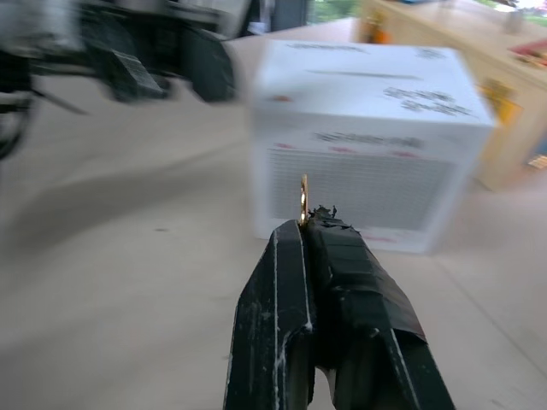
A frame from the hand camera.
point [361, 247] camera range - 73 millimeters
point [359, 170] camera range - 250 millimeters
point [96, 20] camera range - 159 millimeters
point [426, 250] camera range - 299 millimeters
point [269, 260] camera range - 71 millimeters
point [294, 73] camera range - 259 millimeters
